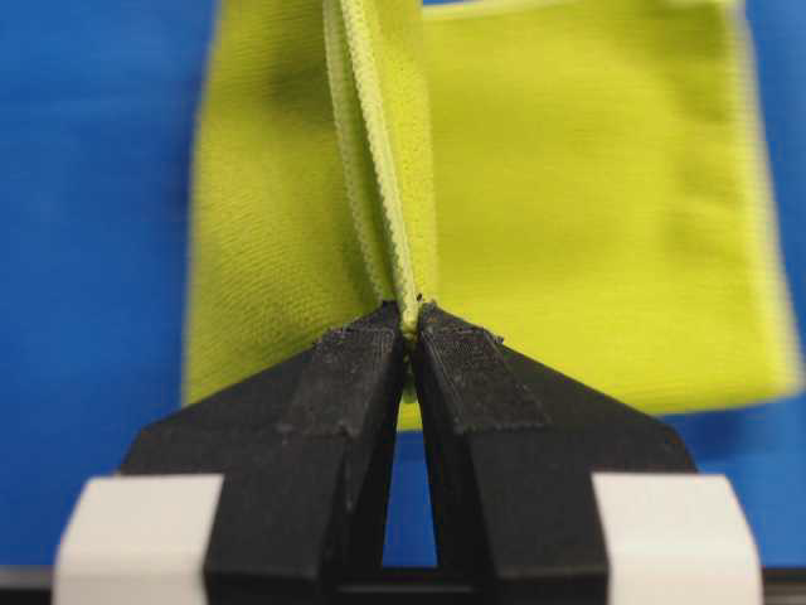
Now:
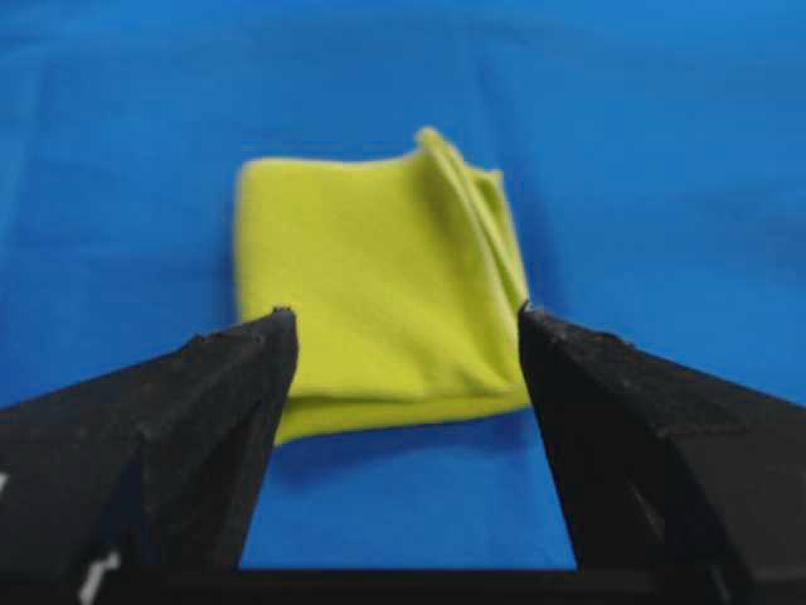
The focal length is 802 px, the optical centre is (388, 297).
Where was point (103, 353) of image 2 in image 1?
[98, 289]
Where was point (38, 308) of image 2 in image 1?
[0, 210]
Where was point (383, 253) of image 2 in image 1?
[539, 144]
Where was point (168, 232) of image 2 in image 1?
[189, 87]
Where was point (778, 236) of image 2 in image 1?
out of view
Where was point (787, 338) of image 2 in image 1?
out of view
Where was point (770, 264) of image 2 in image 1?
out of view
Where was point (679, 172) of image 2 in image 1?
out of view
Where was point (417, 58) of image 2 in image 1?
out of view
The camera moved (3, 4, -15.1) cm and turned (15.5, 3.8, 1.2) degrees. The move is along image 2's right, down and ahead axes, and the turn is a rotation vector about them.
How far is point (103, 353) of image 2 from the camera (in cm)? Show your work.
Same point in image 1: (98, 289)
Lens distortion: small
With the camera's turn undone = (98, 289) rotated by (-15.5, -3.8, -1.2) degrees = (26, 521)
Disparity in y = 521 - 353 = 168 px
Pixels from centre = 521 - 297 = 224 px
Depth = (focal length * move down - pixels from centre * move ahead) / disparity = (802 * 4 - 224 * (-15.1)) / 168 = (3208 - (-3382.4)) / 168 = 6590.4 / 168 = 39.2 cm
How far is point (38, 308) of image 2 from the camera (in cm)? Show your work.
Same point in image 1: (0, 210)
Lens distortion: small
With the camera's turn undone = (0, 210) rotated by (-15.5, -3.8, -1.2) degrees = (-71, 438)
Disparity in y = 438 - 308 = 130 px
Pixels from centre = 438 - 297 = 141 px
Depth = (focal length * move down - pixels from centre * move ahead) / disparity = (802 * 4 - 141 * (-15.1)) / 130 = (3208 - (-2129.1)) / 130 = 5337.1 / 130 = 41.1 cm
